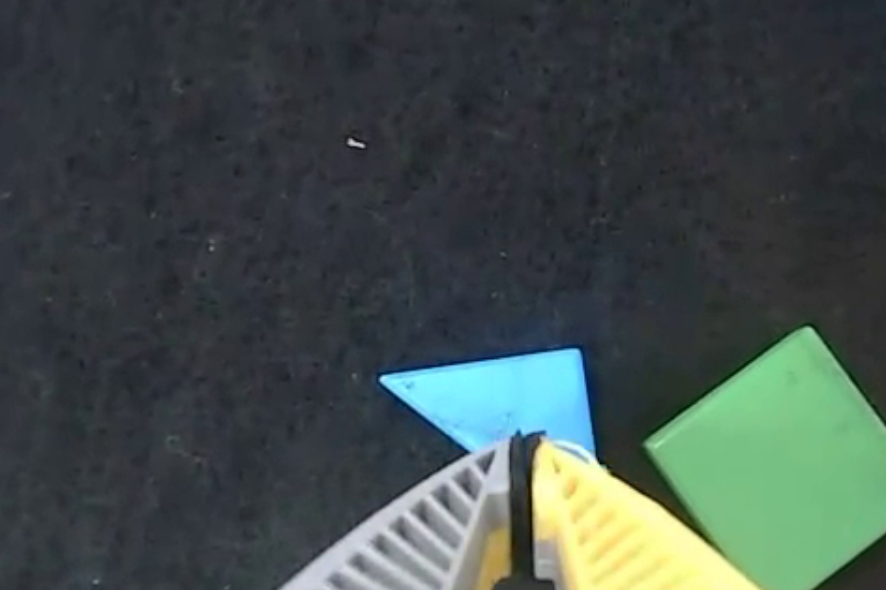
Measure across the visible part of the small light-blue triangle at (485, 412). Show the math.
Real size ≈ 2.8 cm
Endpoints: (425, 420), (589, 399)
Size in the image = √((589 − 425)² + (420 − 399)²) = 165 px
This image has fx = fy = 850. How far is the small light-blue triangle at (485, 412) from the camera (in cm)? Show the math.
Distance = focal length × real size / size in the image = 850 × 2.8 / 165 = 14.4 cm
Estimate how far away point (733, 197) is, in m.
0.15
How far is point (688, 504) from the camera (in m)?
0.14
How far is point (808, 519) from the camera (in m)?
0.14
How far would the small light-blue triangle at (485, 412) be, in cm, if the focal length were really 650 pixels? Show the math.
Distance = focal length × real size / size in the image = 650 × 2.8 / 165 = 11.0 cm
